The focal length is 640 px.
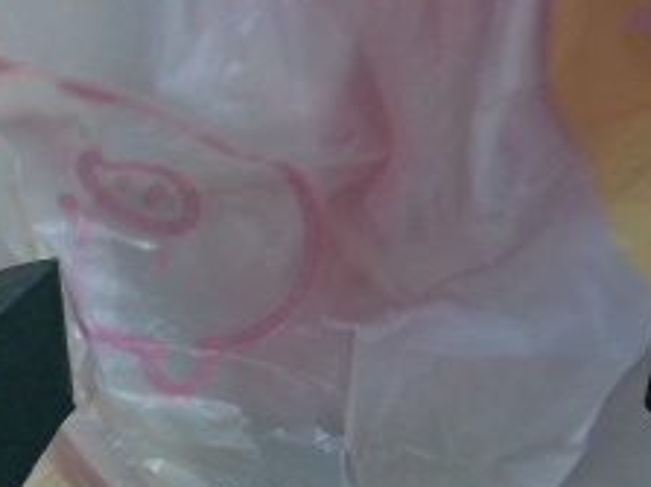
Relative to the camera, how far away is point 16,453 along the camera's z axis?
80mm

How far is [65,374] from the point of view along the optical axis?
9.4cm

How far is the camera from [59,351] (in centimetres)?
9.2

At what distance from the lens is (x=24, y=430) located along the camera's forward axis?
0.269 ft
